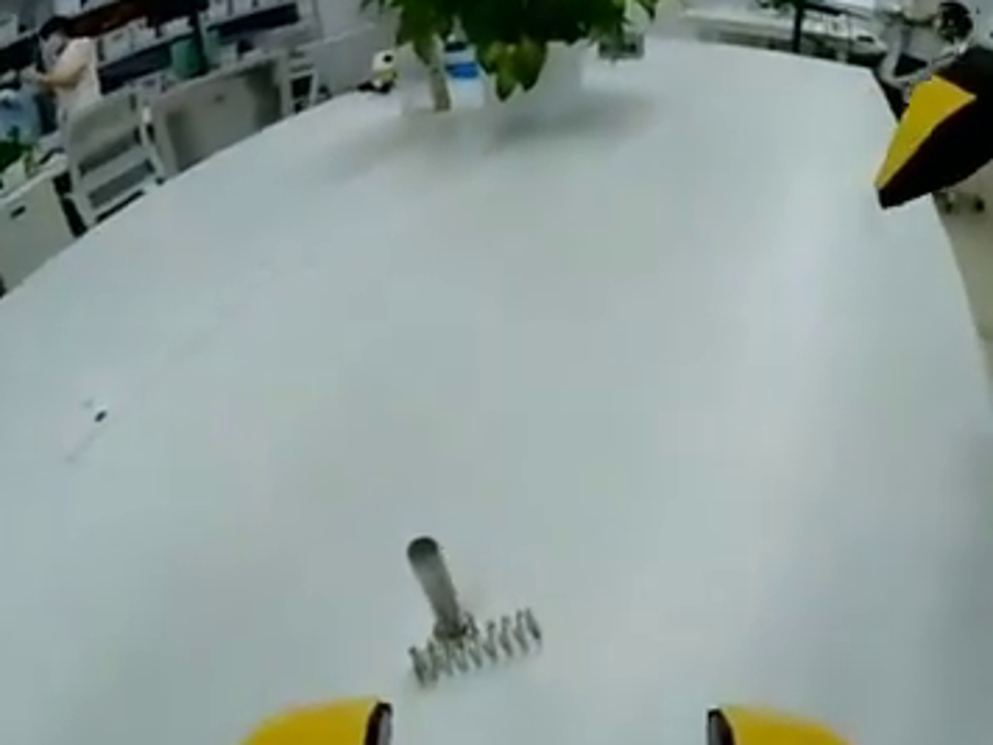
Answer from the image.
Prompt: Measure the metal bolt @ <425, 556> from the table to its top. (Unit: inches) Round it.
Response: 2 in

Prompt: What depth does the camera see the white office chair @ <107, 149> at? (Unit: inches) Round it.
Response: 74 in

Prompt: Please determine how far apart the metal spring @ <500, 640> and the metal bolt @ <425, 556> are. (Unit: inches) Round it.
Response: 2 in

